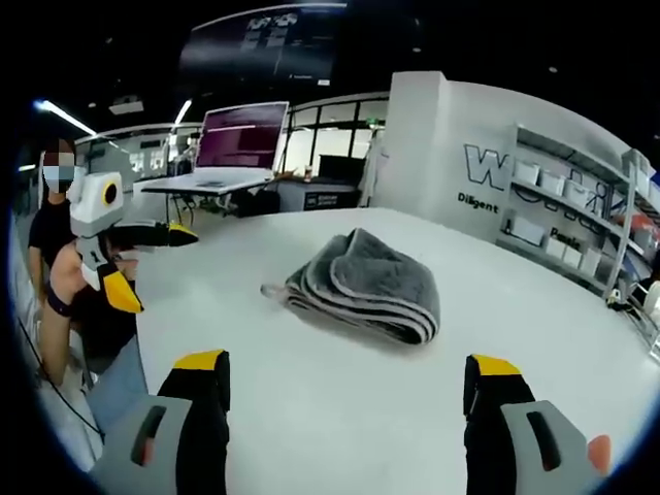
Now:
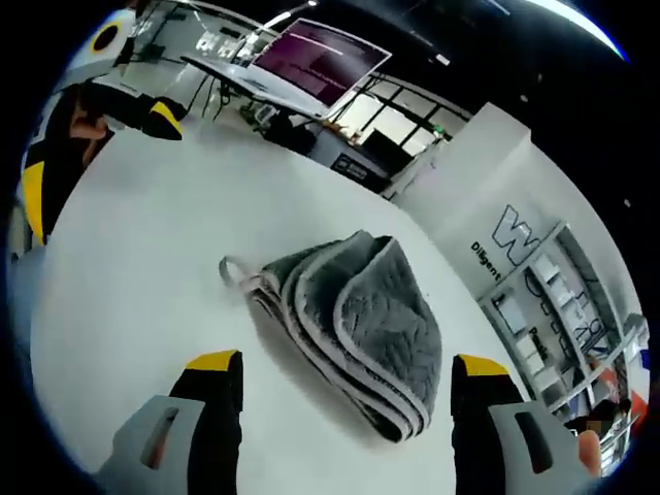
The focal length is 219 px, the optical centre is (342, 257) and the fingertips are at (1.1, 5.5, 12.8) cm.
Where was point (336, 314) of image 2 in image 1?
[333, 280]
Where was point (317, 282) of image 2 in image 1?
[318, 273]
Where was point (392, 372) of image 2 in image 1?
[384, 295]
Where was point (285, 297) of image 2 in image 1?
[304, 289]
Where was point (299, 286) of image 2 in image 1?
[308, 279]
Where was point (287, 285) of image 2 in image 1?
[302, 283]
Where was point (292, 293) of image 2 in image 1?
[306, 285]
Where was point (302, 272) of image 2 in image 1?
[306, 272]
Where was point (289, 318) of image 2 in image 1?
[312, 298]
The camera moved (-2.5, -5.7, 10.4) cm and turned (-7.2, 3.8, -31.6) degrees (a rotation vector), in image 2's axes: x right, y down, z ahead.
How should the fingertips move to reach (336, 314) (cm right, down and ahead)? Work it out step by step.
Match in image 1: (333, 280)
Lens distortion: small
With the camera's turn undone = (333, 280) rotated by (7.2, -3.8, 31.6) degrees = (316, 242)
Shift in y = 242 - 314 = -72 px
Pixels from centre = 242 - 257 = -15 px
Depth = (focal length * move down - pixels from centre * move ahead) / shift = (219 * (-5.7) - (-15) * 10.4) / (-72) = (-1248.3 - (-156)) / (-72) = -1092.3 / (-72) = 15.2 cm
Right of the camera = (x - centre x) * depth / focal length = (336 - 342) * 15.2 / 219 = -0.4 cm
Down from the camera = (y - centre y) * depth / focal length = (314 - 257) * 15.2 / 219 = 4.0 cm
Offset = (right, down, depth) - fingertips = (-0.4, 4.0, 15.2) - (1.1, 5.5, 12.8) = (-1.5, -1.5, 2.4) cm
Between the fingers? no
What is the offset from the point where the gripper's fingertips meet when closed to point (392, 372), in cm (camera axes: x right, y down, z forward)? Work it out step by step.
Match in image 1: (384, 295)
Lens distortion: too large to triangulate
Depth by eye ~ 13.9 cm
Right of the camera ~ 3.6 cm
Down from the camera ~ 8.3 cm
Offset = (right, down, depth) - fingertips = (3.6, 8.3, 13.9) - (1.1, 5.5, 12.8) = (2.5, 2.8, 1.1) cm
Between the fingers? no
